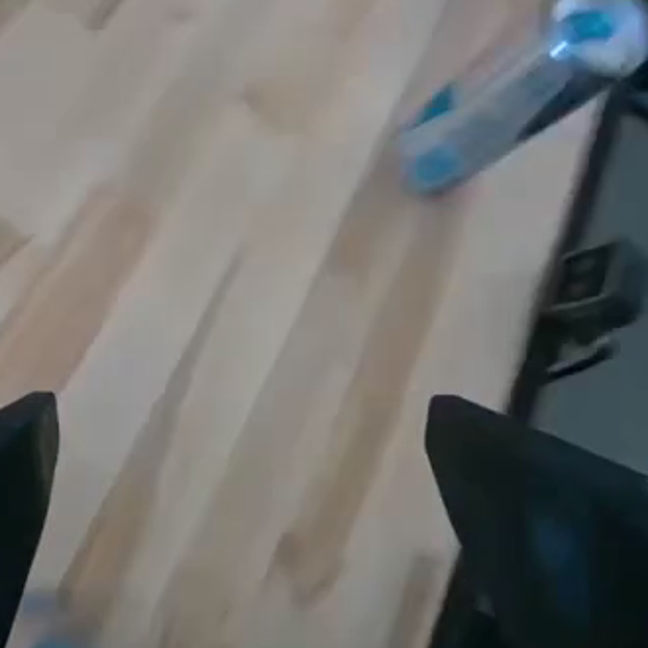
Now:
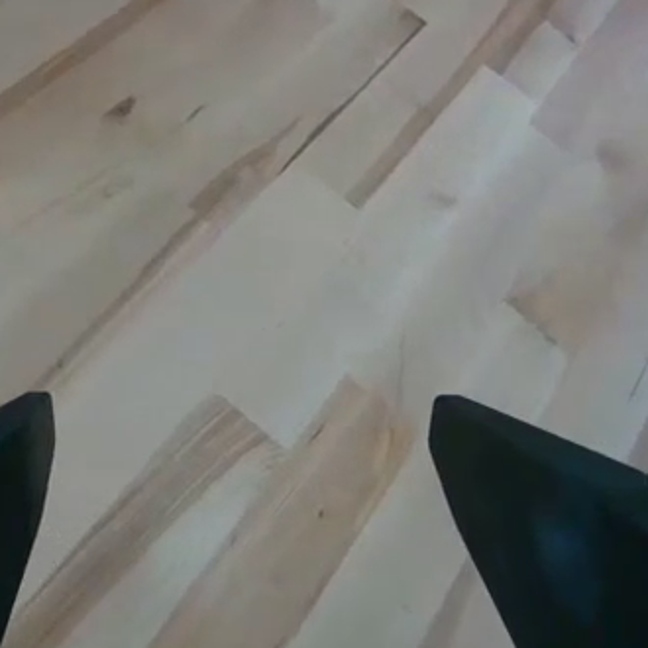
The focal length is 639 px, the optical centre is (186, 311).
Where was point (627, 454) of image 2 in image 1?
[343, 211]
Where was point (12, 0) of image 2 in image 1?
out of view
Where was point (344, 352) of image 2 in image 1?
[95, 160]
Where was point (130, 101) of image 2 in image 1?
out of view
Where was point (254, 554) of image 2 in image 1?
[29, 331]
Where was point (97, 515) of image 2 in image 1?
out of view
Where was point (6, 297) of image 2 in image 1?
out of view
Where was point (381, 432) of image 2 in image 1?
[132, 221]
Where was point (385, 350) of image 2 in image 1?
[132, 153]
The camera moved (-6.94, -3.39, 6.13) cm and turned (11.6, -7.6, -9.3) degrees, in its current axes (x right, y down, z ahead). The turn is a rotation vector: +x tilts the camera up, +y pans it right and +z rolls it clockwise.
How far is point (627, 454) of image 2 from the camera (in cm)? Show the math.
Same point in image 1: (343, 211)
Lens distortion: too large to triangulate
Depth by eye ≈ 31.0 cm
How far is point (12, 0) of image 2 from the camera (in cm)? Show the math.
Same point in image 1: out of view, so can't triangulate
Depth by eye ≈ 34.6 cm
